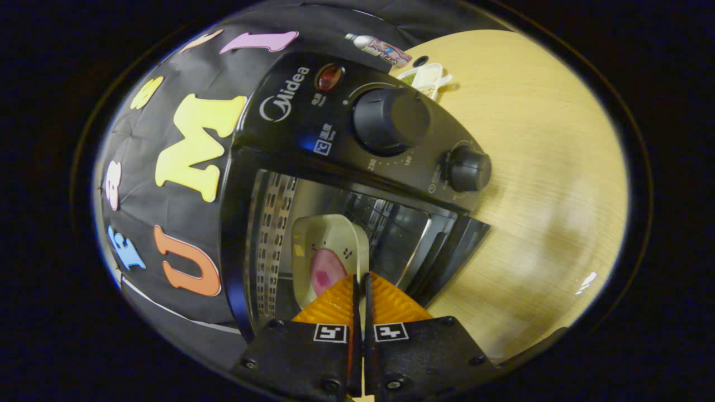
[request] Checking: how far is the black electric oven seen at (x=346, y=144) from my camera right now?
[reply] 2.6 inches
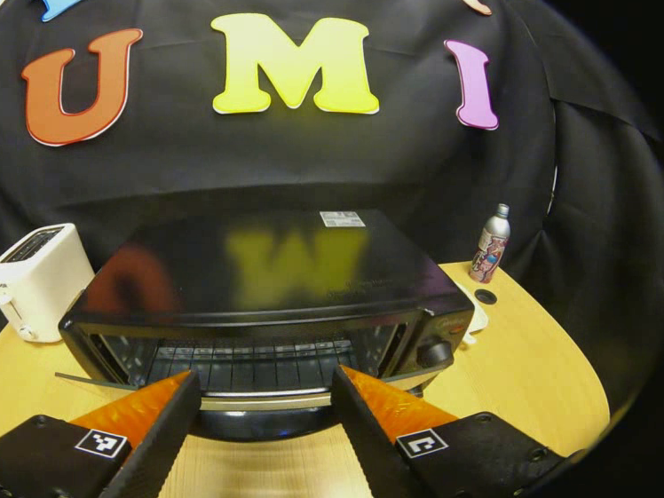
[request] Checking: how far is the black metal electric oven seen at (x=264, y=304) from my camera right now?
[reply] 6.7 inches
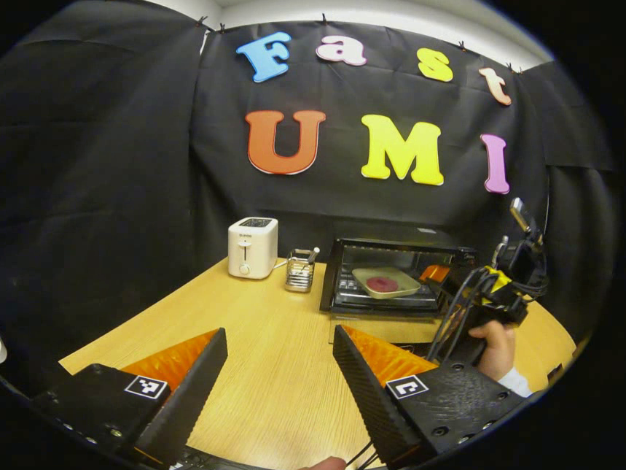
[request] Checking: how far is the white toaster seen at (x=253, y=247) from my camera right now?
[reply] 22.4 inches
